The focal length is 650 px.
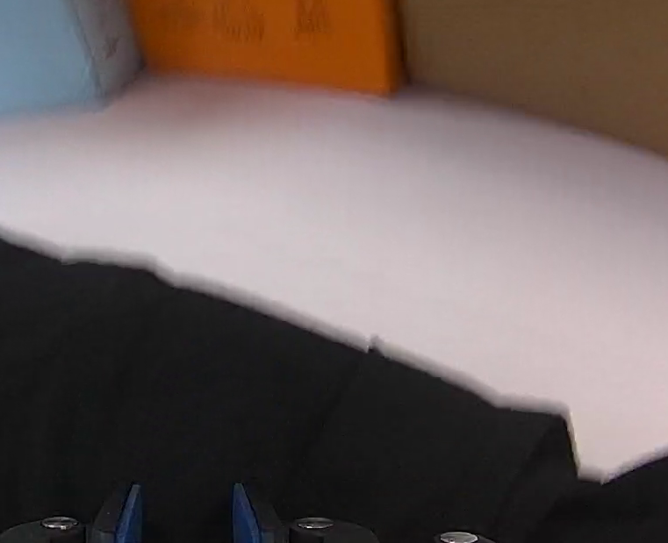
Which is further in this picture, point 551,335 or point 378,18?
point 378,18

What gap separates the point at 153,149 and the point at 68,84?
0.111 m

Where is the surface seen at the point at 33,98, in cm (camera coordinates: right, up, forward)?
(-21.0, 13.0, 42.7)

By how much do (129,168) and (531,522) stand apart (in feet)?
0.949

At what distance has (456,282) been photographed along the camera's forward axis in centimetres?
25.2

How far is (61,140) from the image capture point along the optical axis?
1.305ft

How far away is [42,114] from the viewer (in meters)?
0.437

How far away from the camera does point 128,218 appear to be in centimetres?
31.1

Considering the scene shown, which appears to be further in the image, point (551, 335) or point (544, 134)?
point (544, 134)

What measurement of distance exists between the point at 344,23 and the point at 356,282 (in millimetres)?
168

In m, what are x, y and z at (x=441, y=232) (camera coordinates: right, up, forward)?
(0.046, 0.017, 0.277)

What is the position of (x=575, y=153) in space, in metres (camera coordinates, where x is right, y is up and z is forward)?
(0.124, 0.060, 0.314)

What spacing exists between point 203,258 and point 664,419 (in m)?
0.195

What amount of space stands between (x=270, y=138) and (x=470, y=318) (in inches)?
6.74

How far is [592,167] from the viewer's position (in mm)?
304

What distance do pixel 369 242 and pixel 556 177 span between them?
0.101m

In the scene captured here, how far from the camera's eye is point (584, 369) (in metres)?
0.212

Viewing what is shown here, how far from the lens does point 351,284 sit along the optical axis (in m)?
0.257

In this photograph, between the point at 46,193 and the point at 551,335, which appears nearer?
the point at 551,335

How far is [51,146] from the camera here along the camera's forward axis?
1.284ft

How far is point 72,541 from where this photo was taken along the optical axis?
0.280 ft
